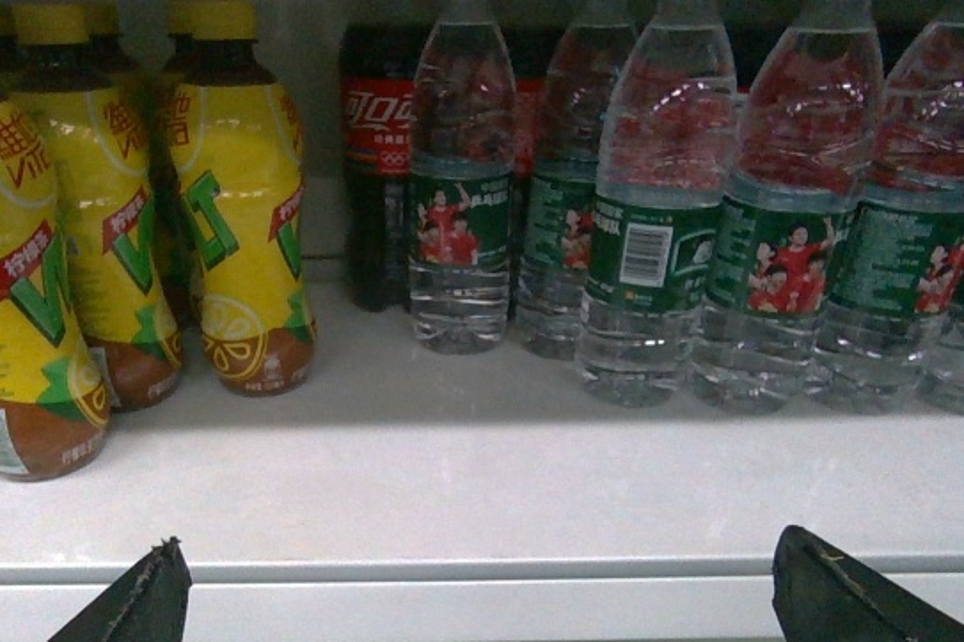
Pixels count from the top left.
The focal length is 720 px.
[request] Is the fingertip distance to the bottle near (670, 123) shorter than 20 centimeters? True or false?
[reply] False
